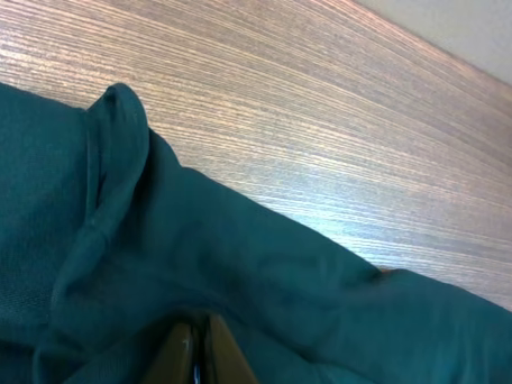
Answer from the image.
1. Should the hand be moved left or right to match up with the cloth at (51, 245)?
Left.
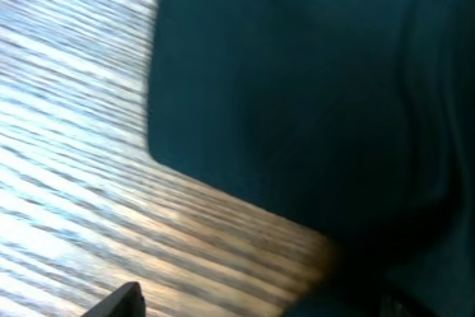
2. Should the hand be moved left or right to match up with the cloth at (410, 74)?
Right.
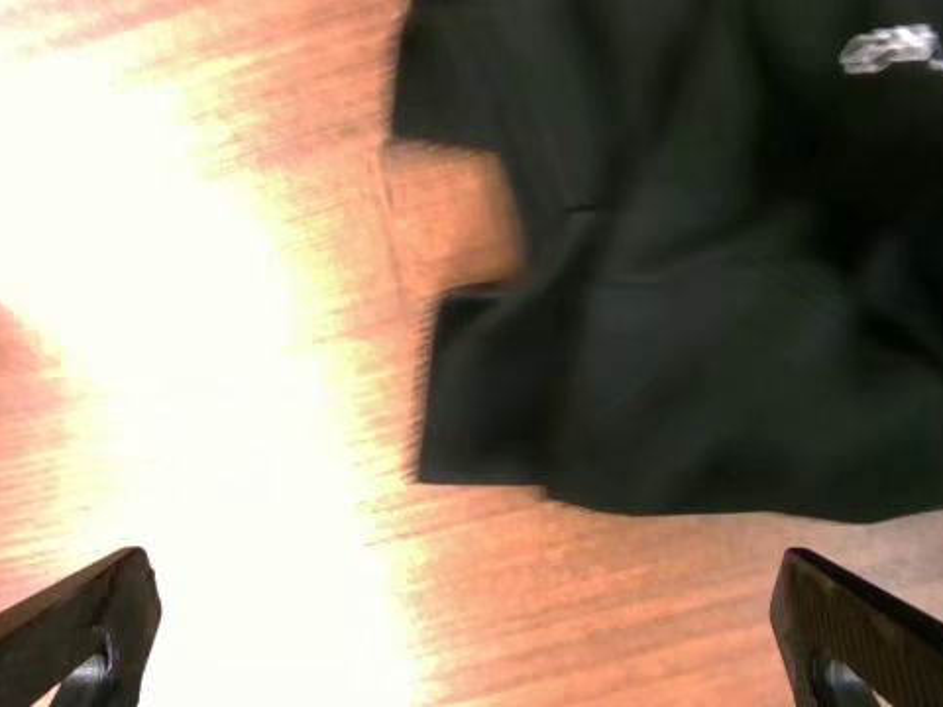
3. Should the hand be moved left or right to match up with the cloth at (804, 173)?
Right.
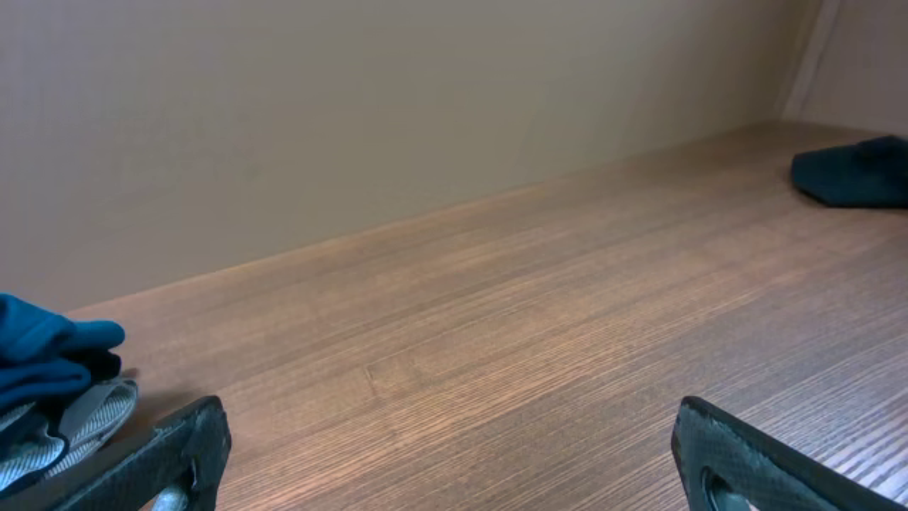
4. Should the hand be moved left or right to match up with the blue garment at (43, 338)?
Left.
